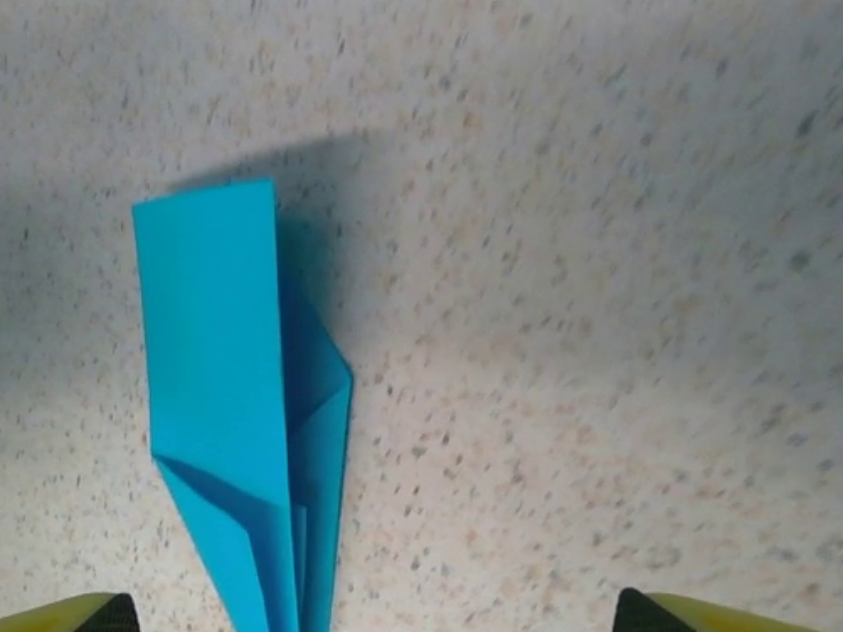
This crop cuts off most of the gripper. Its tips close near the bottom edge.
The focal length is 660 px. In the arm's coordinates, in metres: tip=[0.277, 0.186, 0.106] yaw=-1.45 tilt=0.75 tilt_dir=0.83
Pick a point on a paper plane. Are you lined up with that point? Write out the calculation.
Paper plane: pixel (222, 375)
Where the gripper would land if lowered vertically: (568, 532)
Error right in the picture ≈ -0.105 m
Error up in the picture ≈ 0.047 m
Picture right, in the arm's axes = (cos(yaw), sin(yaw)) = (cos(-1.45), sin(-1.45)) = (0.121, -0.993)
Picture up, in the arm's axes = (-sin(yaw), cos(yaw)) = (0.993, 0.121)
Move = error right × picture right + error up × picture up = -0.105 × (0.121, -0.993) + 0.047 × (0.993, 0.121) = (0.034, 0.110) m
New position = tip + move = (0.277, 0.186) + (0.034, 0.110) = (0.311, 0.296) m
Length of the move = √(0.034² + 0.110²) = 0.115 m
Lined up (within 0.02 m)? 0.115 ≥ 0.02, so no
